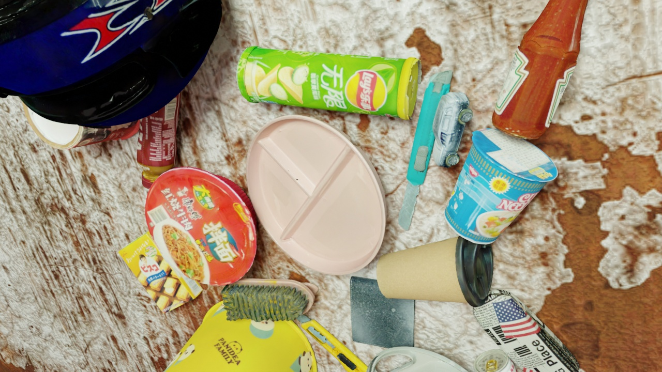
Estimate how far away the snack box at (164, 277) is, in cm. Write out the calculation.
Edges: (135, 239), (185, 303)
True size across the view ≈ 14.2 cm
Size in the image = √((185 - 135)² + (303 - 239)²) = 81 px
Focal length ≈ 470 px
Distance from the camera = focal length × true size / size in the image = 470 × 14.2 / 81 = 82.4 cm
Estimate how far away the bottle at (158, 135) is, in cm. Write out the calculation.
Edges: (179, 94), (145, 188)
True size across the view ≈ 14.8 cm
Size in the image = √((179 - 145)² + (188 - 94)²) = 100 px
Distance from the camera = focal length × true size / size in the image = 470 × 14.8 / 100 = 69.6 cm
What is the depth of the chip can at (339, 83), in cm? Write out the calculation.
Edges: (236, 76), (418, 88)
True size across the view ≈ 22.1 cm
Size in the image = √((418 - 236)² + (88 - 76)²) = 182 px
Distance from the camera = focal length × true size / size in the image = 470 × 22.1 / 182 = 57.1 cm
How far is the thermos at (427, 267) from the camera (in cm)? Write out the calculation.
Edges: (377, 263), (493, 274)
True size across the view ≈ 15.0 cm
Size in the image = √((493 - 377)² + (274 - 263)²) = 117 px
Distance from the camera = focal length × true size / size in the image = 470 × 15.0 / 117 = 60.3 cm
